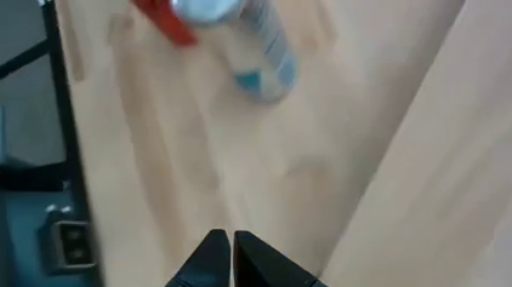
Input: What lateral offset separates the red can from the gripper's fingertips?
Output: My estimate is 50 mm left.
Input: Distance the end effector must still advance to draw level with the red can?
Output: 251 mm forward.
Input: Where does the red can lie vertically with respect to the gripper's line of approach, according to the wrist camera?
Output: Move 81 mm up.
